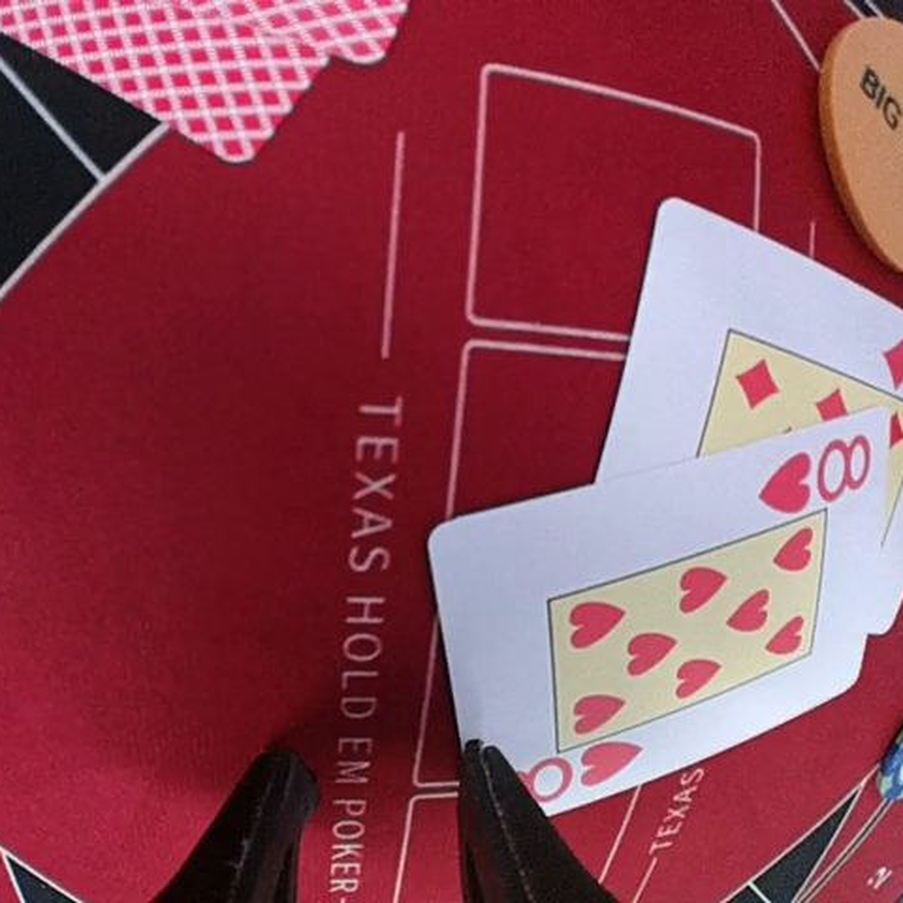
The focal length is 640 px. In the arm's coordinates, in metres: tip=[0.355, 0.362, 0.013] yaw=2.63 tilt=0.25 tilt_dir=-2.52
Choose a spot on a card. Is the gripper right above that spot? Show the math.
Card: pixel (638, 621)
Spot straight below the gripper: (376, 771)
Gap right in the image: about 0.042 m
Gap up in the image: about 0.023 m
Image right, in the arm's axes = (cos(yaw), sin(yaw)) = (cos(2.63), sin(2.63)) = (-0.872, 0.490)
Image up, in the arm's axes = (-sin(yaw), cos(yaw)) = (-0.490, -0.872)
Move = gap right * image right + gap up * image up = 0.042 * (-0.872, 0.490) + 0.023 * (-0.490, -0.872) = (-0.048, 0.001) m
Goal = tip + move = (0.355, 0.362) + (-0.048, 0.001) = (0.307, 0.363) m
Length of the move = sqrt((-0.048)^2 + 0.001^2) = 0.048 m
Lined up (within 0.02 m)? 0.048 >= 0.02, so no
